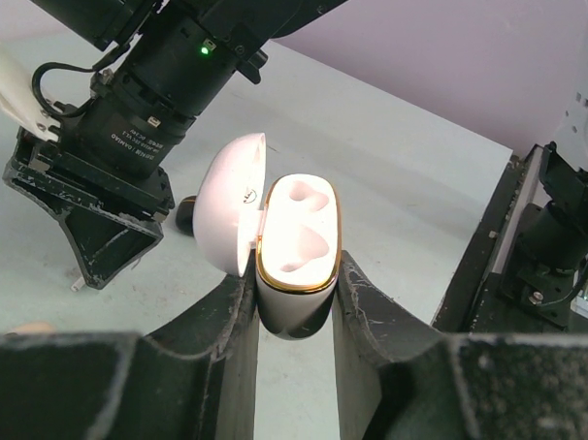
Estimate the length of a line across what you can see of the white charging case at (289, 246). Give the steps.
True size ≈ 4.8 cm
Opposite edges: (214, 159), (331, 294)
Apparent size = √((331 − 214)² + (294 − 159)²) = 179 px
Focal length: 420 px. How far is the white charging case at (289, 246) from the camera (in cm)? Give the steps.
Distance from the camera = focal length × true size / apparent size = 420 × 4.8 / 179 = 11.3 cm
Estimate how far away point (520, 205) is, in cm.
56.2
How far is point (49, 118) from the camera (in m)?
0.256
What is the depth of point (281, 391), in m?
0.306
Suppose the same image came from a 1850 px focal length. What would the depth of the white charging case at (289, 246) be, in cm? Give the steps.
Distance from the camera = focal length × true size / apparent size = 1850 × 4.8 / 179 = 49.6 cm
